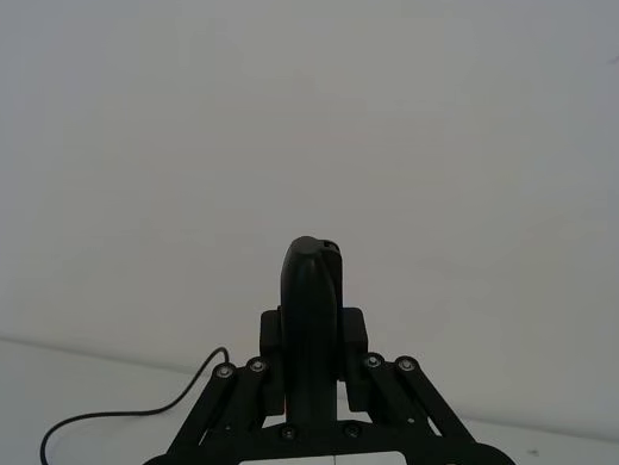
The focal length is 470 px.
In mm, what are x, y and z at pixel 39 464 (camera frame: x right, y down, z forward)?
(-267, 230, 452)

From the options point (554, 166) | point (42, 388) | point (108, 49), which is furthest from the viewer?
point (42, 388)

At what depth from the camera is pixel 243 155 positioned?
48.7 centimetres

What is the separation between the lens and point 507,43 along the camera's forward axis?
0.40m

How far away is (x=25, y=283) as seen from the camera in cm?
62.2

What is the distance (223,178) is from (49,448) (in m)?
0.33

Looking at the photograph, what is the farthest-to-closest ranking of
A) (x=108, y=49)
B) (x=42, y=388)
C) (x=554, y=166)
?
(x=42, y=388) > (x=108, y=49) > (x=554, y=166)

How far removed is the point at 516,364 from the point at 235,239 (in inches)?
12.94

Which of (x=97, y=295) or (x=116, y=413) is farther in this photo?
(x=97, y=295)

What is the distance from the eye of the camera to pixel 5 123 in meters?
0.54

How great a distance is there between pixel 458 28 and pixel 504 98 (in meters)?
0.07

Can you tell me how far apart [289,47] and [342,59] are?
51 mm

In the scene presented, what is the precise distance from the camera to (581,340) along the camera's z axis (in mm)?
472

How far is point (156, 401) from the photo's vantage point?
54.2 cm

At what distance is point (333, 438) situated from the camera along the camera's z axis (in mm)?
111

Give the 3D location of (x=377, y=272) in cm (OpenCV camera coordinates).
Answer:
(7.2, 4.2, 49.7)

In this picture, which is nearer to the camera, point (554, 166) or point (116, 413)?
point (554, 166)

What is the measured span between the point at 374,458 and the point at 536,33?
404 millimetres

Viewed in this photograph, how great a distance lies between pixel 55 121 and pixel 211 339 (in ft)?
1.04

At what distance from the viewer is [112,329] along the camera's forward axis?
61.4 cm

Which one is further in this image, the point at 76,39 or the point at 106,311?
the point at 106,311

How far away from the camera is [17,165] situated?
1.833 feet

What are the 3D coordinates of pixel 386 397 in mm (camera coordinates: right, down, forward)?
(22, 47, 133)
